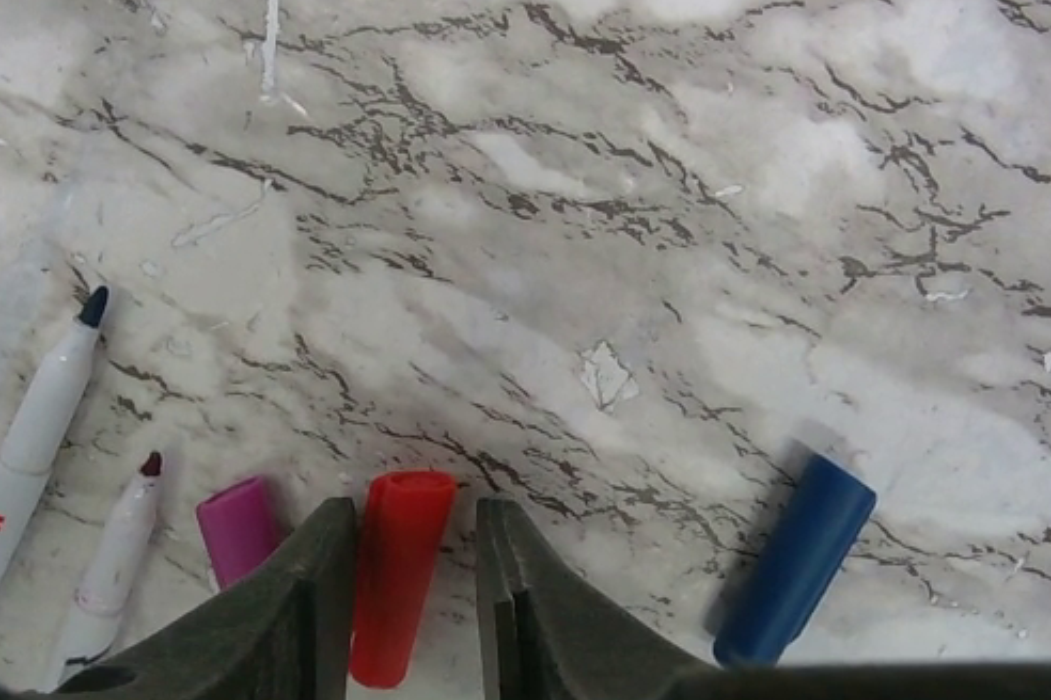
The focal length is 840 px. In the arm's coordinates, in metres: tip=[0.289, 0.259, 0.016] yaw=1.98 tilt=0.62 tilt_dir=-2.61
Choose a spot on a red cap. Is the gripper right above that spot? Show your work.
Red cap: pixel (411, 502)
Going straight down, the gripper lands at: (416, 514)
Offset right in the picture: about 0.000 m
Offset up in the picture: about 0.004 m
Picture right, in the arm's axes = (cos(yaw), sin(yaw)) = (cos(1.98), sin(1.98)) = (-0.398, 0.917)
Picture up, in the arm's axes = (-sin(yaw), cos(yaw)) = (-0.917, -0.398)
Move = offset right * picture right + offset up * picture up = 0.000 * (-0.398, 0.917) + 0.004 * (-0.917, -0.398) = (-0.004, -0.002) m
New position = tip + move = (0.289, 0.259) + (-0.004, -0.002) = (0.285, 0.257) m
Length of the move = sqrt((-0.004)^2 + (-0.002)^2) = 0.004 m
Lined up (within 0.02 m)? 0.004 < 0.02, so yes
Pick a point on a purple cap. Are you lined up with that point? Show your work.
Purple cap: pixel (240, 530)
Going straight down, the gripper lands at: (416, 514)
Offset right in the picture: about -0.030 m
Offset up in the picture: about -0.001 m
Picture right, in the arm's axes = (cos(yaw), sin(yaw)) = (cos(1.98), sin(1.98)) = (-0.398, 0.917)
Picture up, in the arm's axes = (-sin(yaw), cos(yaw)) = (-0.917, -0.398)
Move = offset right * picture right + offset up * picture up = -0.030 * (-0.398, 0.917) + (-0.001) * (-0.917, -0.398) = (0.013, -0.027) m
New position = tip + move = (0.289, 0.259) + (0.013, -0.027) = (0.302, 0.232) m
Length of the move = sqrt(0.013^2 + (-0.027)^2) = 0.030 m
Lined up (within 0.02 m)? 0.030 >= 0.02, so no
